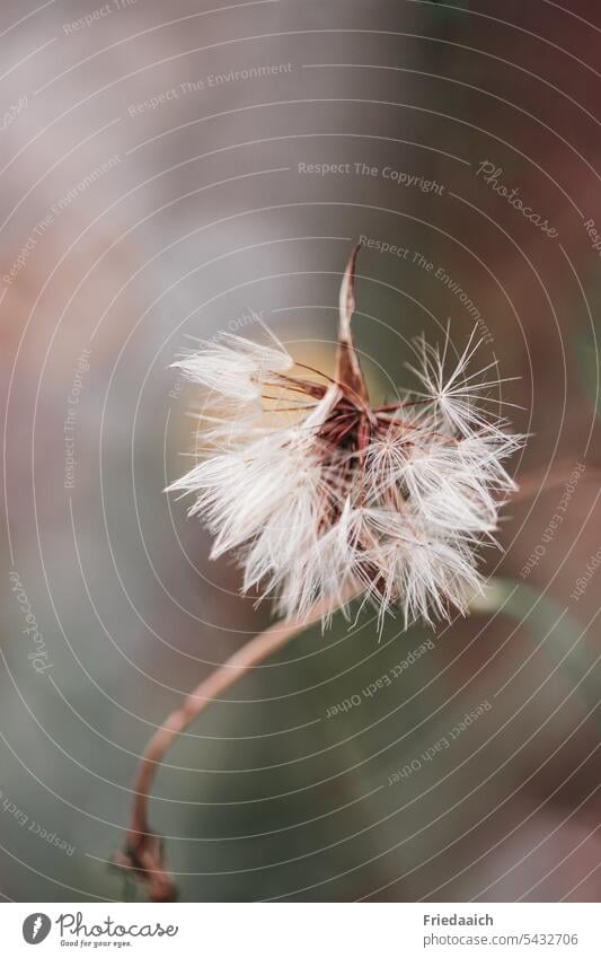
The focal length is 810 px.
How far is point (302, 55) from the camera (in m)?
0.08
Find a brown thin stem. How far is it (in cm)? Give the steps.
Pixel: (164, 738)
Endpoints: (125, 867), (348, 594)
Apparent size = √((348 - 125)² + (867 - 594)²) = 353 px
Actual size ≈ 3.4 cm
Distance from the camera = focal length × actual size / apparent size = 810 × 3.4 / 353 = 7.8 cm
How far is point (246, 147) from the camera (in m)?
0.08
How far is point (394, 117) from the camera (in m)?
0.08
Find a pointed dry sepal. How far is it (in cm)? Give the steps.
Pixel: (346, 340)
Endpoints: (353, 401), (355, 246)
Apparent size = √((355 - 353)² + (401 - 246)²) = 155 px
Actual size ≈ 1.4 cm
Distance from the camera = focal length × actual size / apparent size = 810 × 1.4 / 155 = 7.3 cm
